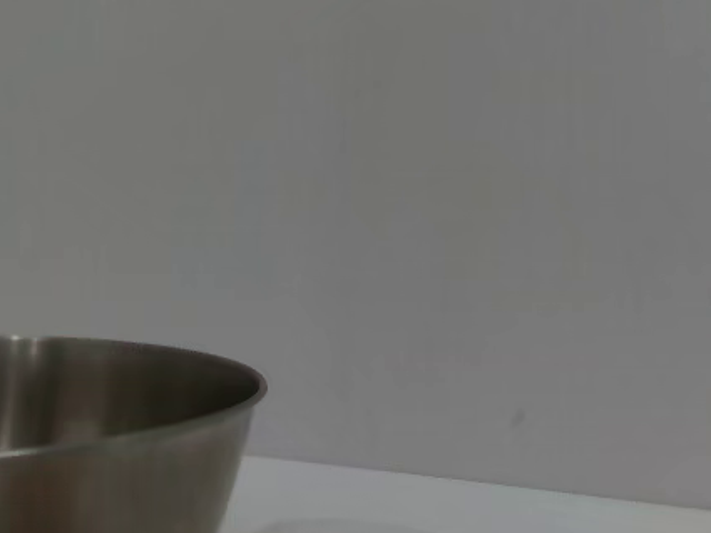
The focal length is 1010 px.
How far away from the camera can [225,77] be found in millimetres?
577

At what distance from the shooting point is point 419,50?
547mm

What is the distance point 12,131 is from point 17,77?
32 millimetres

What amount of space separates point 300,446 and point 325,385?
0.041 m

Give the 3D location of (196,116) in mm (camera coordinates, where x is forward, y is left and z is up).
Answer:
(585, 92, 87)

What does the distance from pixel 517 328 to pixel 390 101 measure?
0.470 feet

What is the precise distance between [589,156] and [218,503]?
282mm

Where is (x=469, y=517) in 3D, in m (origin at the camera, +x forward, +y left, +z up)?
(0.522, -0.058, -0.128)

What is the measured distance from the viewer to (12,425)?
45.1cm

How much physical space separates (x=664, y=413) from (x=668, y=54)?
18.9 cm

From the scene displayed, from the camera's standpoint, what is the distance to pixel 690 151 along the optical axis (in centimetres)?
51.7

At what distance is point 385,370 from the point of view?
0.577 m

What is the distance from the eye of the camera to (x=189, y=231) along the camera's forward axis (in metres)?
0.597

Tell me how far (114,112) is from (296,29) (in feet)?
0.398

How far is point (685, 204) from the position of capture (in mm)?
521

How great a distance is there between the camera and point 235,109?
0.579 meters

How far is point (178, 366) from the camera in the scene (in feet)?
1.388

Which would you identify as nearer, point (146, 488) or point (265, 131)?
point (146, 488)

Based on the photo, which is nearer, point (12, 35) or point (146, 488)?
point (146, 488)

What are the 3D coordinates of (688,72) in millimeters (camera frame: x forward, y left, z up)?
(513, -171, 100)

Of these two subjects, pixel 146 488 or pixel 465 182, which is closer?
pixel 146 488
